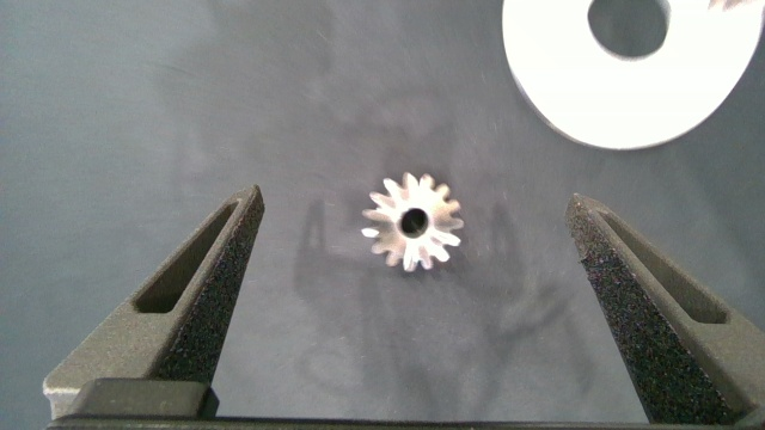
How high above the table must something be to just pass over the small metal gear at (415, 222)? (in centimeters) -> 3.0
